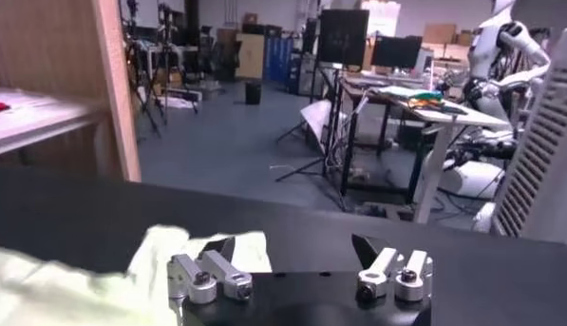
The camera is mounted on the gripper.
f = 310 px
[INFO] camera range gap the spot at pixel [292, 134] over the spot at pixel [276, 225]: 326 centimeters
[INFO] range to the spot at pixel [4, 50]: 126 centimeters
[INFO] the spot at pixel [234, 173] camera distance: 256 centimeters
